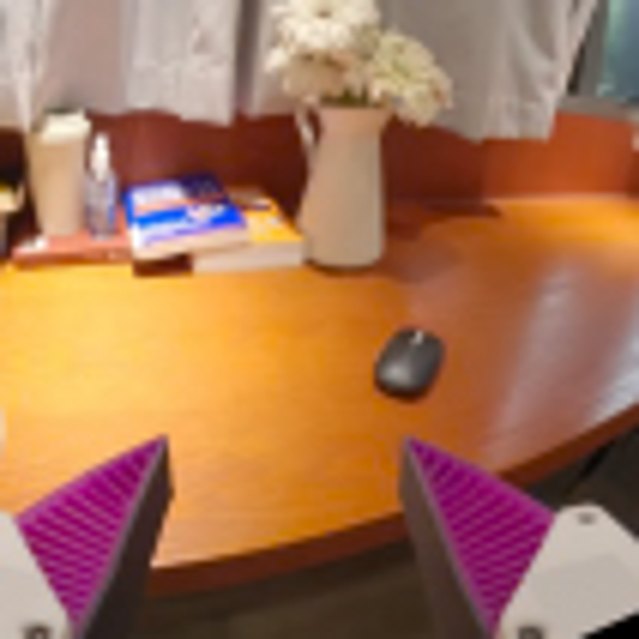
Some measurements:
Which lies at a shorter distance from the camera: the point at pixel (63, 171) or the spot at pixel (226, 412)?
the spot at pixel (226, 412)
Give me the range from the camera to the spot at pixel (280, 563). A rough figure will do.
36 cm
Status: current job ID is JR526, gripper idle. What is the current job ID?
The current job ID is JR526.
What's the distance between the mouse at pixel (406, 358) and the point at pixel (63, 171)? A rough figure will do.
47 cm
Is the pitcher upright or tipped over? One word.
Upright
The spot at pixel (274, 292) vs the mouse at pixel (406, 358): is the first one nearer the camera? Yes or no?
no
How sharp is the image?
Blurry and low-resolution
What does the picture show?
A gripper with purple ridged pads faces a curved wooden desk holding a computer mouse, some books, a bottle, a cup and a white pitcher of white flowers.
